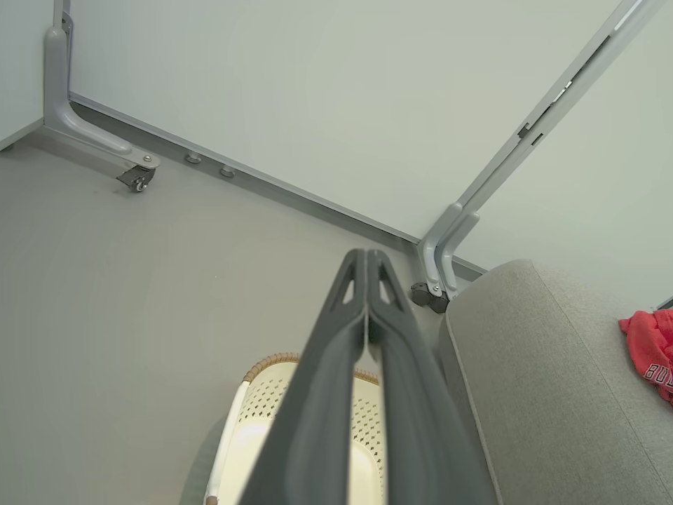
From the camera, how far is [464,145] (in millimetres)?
826

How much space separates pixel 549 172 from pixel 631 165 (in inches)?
8.85

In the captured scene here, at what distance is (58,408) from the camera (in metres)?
0.446

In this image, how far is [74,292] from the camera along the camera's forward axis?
552mm

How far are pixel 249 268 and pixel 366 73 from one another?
0.485 m

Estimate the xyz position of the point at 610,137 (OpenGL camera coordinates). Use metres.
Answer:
(0.686, 0.287, -0.803)

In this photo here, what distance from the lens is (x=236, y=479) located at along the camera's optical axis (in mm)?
448

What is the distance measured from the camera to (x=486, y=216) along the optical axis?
959mm

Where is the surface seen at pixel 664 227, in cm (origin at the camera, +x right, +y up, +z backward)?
(101.7, 7.6, -98.6)

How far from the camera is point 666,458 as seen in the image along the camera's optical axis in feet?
1.231

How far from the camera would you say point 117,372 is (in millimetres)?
504

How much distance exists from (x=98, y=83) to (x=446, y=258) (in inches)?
37.44

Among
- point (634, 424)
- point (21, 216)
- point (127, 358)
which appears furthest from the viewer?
point (21, 216)

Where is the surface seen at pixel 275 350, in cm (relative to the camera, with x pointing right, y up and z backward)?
(-10.9, -17.7, -64.0)

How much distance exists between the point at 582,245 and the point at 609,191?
0.193 meters

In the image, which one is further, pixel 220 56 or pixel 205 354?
pixel 220 56

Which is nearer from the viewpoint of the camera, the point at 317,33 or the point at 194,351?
the point at 194,351

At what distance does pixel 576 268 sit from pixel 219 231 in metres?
1.106

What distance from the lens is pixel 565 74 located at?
716 millimetres

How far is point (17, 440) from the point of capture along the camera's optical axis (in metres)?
0.408

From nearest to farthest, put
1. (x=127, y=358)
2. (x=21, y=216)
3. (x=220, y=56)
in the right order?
(x=127, y=358) < (x=21, y=216) < (x=220, y=56)

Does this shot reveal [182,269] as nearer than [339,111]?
Yes

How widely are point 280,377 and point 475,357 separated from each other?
363 millimetres
